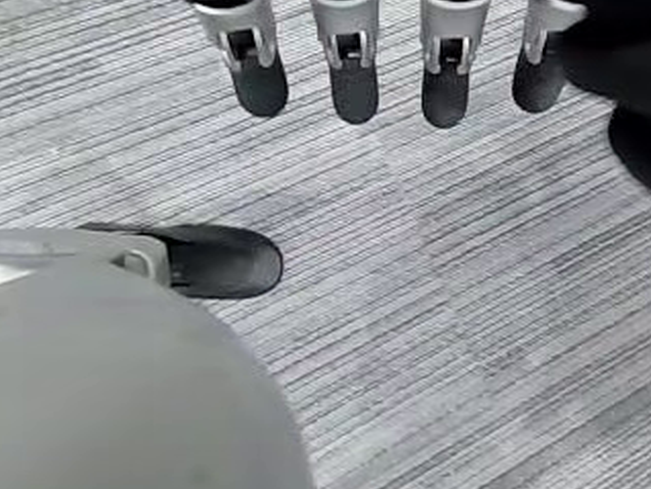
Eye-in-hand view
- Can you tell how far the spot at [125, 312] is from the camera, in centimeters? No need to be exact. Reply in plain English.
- The spot at [125, 312] sits 20 centimeters from the camera.
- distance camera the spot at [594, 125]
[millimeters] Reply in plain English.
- Along the camera's viewing axis, the spot at [594, 125] is 640 millimeters out.
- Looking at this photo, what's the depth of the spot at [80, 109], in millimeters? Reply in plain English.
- The spot at [80, 109] appears at a camera distance of 568 millimeters.
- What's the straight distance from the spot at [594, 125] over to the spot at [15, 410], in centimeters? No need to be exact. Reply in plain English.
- The real-world distance between the spot at [594, 125] and the spot at [15, 410] is approximately 62 centimeters.
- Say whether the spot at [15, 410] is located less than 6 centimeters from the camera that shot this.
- Nope
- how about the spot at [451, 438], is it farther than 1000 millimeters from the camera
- Nope
